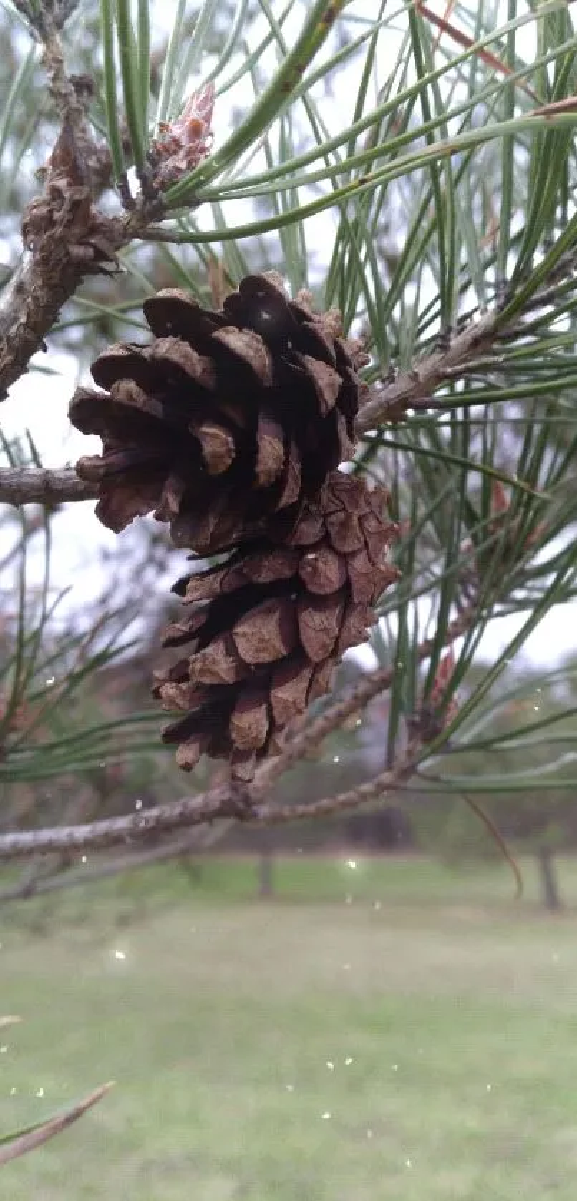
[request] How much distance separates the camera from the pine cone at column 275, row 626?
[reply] 7.4 inches
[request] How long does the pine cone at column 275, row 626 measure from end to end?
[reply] 2.1 inches
